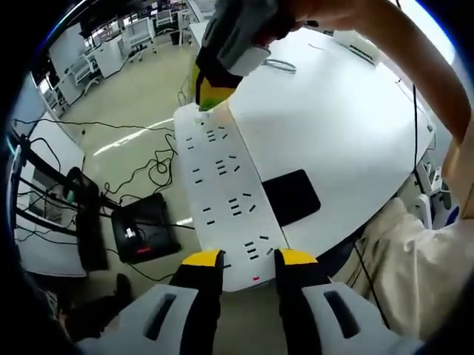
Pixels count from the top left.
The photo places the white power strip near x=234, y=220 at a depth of 5 inches.
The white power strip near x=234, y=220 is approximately 3 inches in width.
